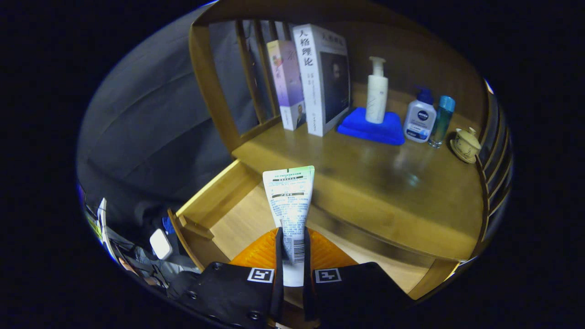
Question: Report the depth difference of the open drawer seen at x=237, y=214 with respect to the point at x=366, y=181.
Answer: The distance from the camera to the open drawer seen at x=237, y=214 exceeds that to the point at x=366, y=181 by 0.108 m.

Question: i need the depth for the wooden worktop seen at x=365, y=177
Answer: The estimated depth of the wooden worktop seen at x=365, y=177 from the camera is 0.198 m.

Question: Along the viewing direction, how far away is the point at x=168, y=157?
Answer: From where the picture was taken, the point at x=168, y=157 is about 0.559 m away.

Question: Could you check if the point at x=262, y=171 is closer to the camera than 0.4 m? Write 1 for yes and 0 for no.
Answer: 1

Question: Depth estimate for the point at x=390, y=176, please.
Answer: Along the camera's viewing axis, the point at x=390, y=176 is 0.192 m out.

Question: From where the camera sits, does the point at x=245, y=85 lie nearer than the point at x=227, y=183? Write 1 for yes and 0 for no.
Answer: 0

